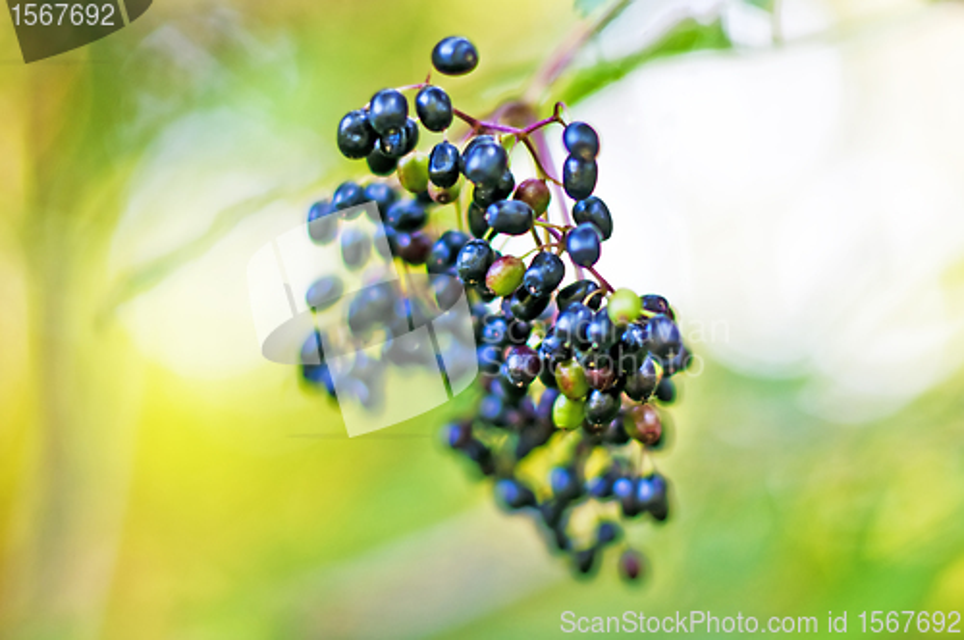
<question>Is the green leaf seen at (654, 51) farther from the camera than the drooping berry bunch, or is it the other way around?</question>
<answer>green leaf</answer>
